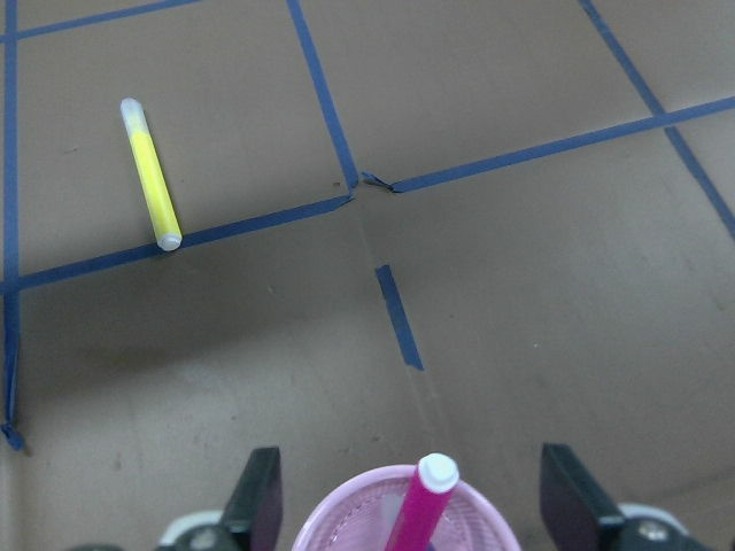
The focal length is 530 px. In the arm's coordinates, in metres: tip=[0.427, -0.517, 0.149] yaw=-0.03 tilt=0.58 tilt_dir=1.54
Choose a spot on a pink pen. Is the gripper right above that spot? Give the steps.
Pink pen: at (434, 479)
Going straight down, the gripper lands at: (402, 490)
Gap right in the picture: about 0.011 m
Gap up in the picture: about 0.001 m
Picture right, in the arm's axes = (cos(yaw), sin(yaw)) = (cos(-0.03), sin(-0.03)) = (1.000, -0.030)
Picture up, in the arm's axes = (-sin(yaw), cos(yaw)) = (0.030, 1.000)
Move = gap right * picture right + gap up * picture up = 0.011 * (1.000, -0.030) + 0.001 * (0.030, 1.000) = (0.011, 0.001) m
New position = tip + move = (0.427, -0.517) + (0.011, 0.001) = (0.438, -0.516) m
Distance to move = sqrt(0.011^2 + 0.001^2) = 0.011 m
Lined up (within 0.02 m)? 0.011 < 0.02, so yes
